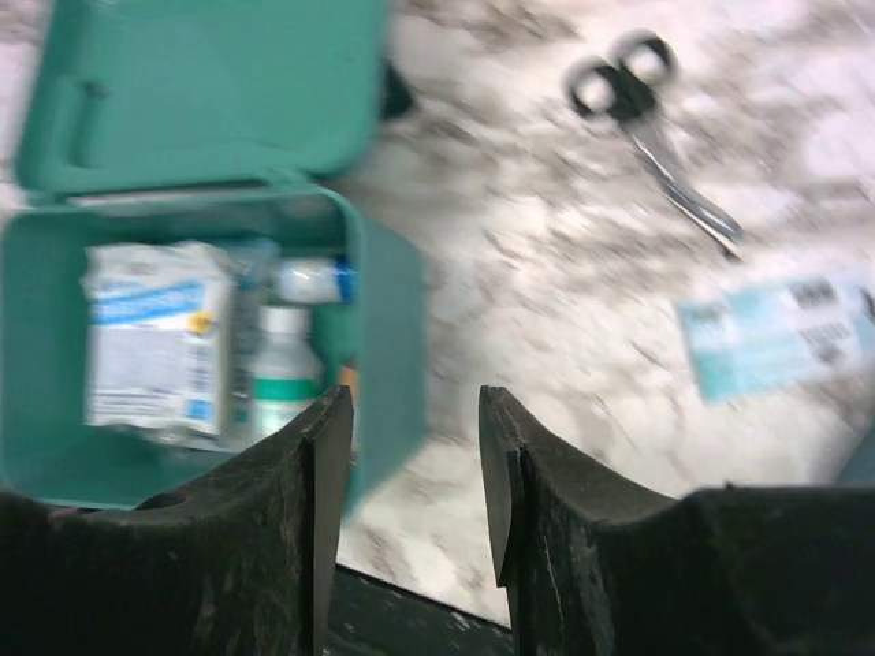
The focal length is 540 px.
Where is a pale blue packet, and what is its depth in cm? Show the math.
Pixel: (782, 331)
Endpoints: (771, 281), (792, 381)
Apparent span = sqrt((792 - 771)**2 + (381 - 281)**2) = 102 px
Actual span ~ 5.8 cm
Depth = focal length * actual span / apparent span = 540 * 5.8 / 102 = 30.7 cm
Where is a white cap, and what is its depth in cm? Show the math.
Pixel: (280, 320)
Endpoints: (260, 320), (309, 320)
Apparent span = 309 - 260 = 49 px
Actual span ~ 3.0 cm
Depth = focal length * actual span / apparent span = 540 * 3.0 / 49 = 33.1 cm
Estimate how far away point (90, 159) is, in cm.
31.0
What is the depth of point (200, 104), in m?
0.302
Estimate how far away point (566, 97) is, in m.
0.333
